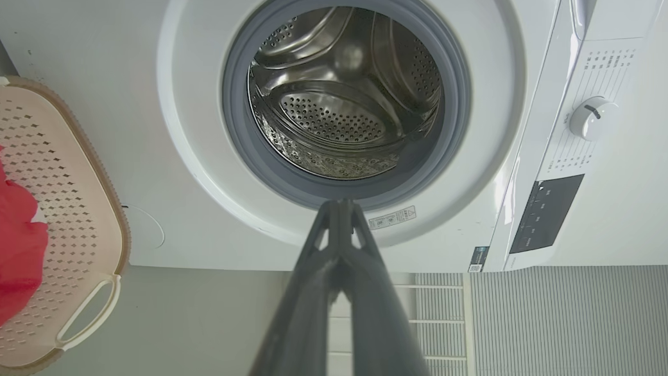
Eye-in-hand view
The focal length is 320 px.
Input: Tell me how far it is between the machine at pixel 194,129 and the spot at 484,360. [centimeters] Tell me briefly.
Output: About 195.3 cm apart.
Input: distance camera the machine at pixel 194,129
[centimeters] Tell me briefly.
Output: Maybe 48.0 cm.
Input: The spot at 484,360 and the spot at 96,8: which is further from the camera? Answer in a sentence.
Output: The spot at 484,360, it's more distant.
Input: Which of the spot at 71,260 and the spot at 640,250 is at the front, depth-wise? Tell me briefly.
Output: The spot at 71,260, by the look of it.
